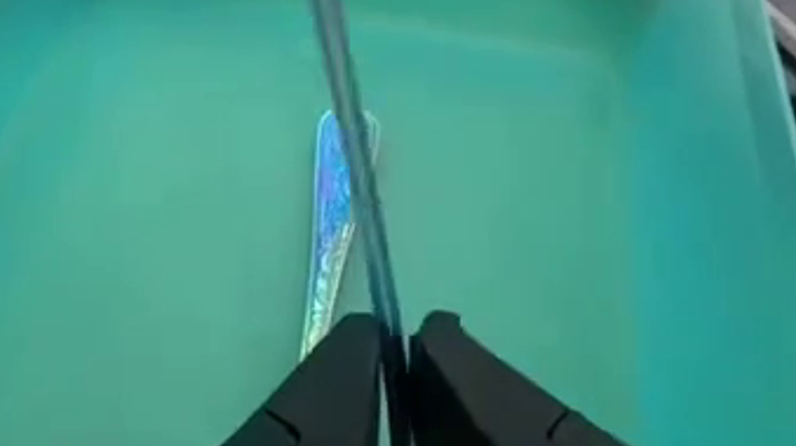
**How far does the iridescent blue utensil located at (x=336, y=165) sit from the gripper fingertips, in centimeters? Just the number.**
10.9

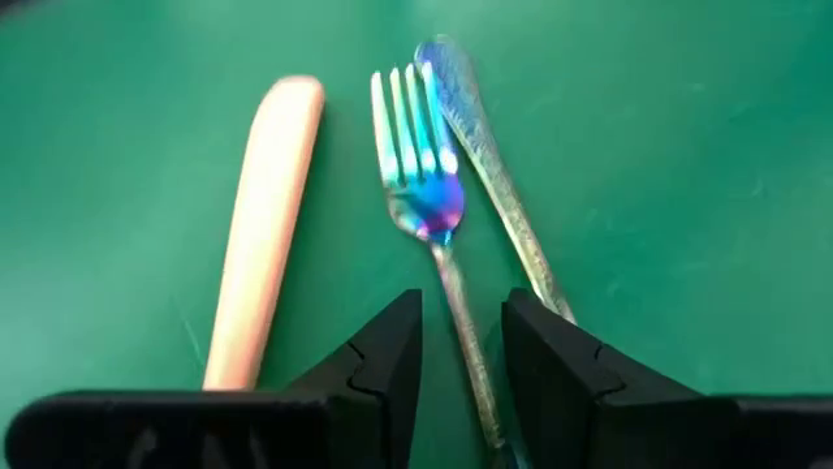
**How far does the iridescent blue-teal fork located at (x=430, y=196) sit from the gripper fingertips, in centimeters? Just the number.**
3.2

